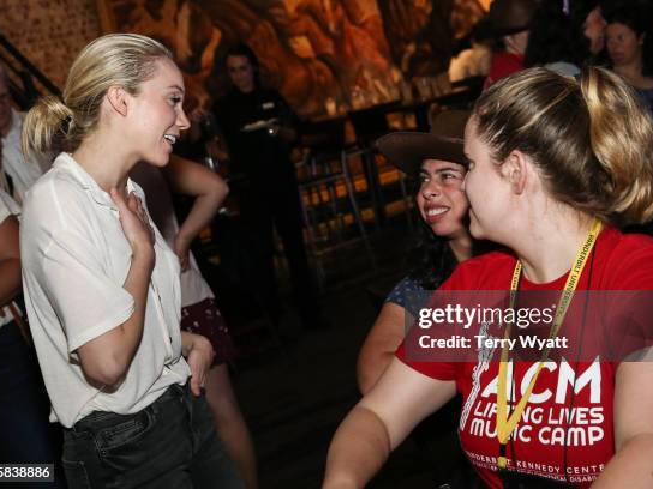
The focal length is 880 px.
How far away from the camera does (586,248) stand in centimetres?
157

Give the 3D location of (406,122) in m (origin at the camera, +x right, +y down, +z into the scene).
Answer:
(1.02, -1.56, 11.32)

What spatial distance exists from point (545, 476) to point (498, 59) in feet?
8.80

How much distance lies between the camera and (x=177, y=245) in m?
3.07

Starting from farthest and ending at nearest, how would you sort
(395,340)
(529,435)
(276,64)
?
(276,64) → (395,340) → (529,435)

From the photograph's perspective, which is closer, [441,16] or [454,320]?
[454,320]

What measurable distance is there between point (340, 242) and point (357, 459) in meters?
6.55

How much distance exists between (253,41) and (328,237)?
3.01 m

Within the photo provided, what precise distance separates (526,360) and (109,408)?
0.82m

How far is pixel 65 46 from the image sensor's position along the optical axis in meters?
8.72

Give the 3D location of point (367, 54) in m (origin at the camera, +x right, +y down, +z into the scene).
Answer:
(0.53, -2.44, 11.35)

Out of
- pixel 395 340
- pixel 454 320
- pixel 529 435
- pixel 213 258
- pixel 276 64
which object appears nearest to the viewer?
pixel 529 435

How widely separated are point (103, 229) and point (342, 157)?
5814mm

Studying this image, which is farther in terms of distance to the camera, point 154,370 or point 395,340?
point 395,340

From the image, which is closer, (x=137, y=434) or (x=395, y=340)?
(x=137, y=434)

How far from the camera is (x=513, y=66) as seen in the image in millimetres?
3757

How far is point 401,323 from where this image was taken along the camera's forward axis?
2.33 m

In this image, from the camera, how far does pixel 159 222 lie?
298 centimetres

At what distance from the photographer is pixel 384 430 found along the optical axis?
166 cm

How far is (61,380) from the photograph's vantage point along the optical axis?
5.88 feet

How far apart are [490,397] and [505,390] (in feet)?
0.13

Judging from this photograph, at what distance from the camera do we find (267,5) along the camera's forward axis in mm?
10346

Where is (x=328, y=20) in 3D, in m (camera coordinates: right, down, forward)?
(0.02, -2.78, 10.96)
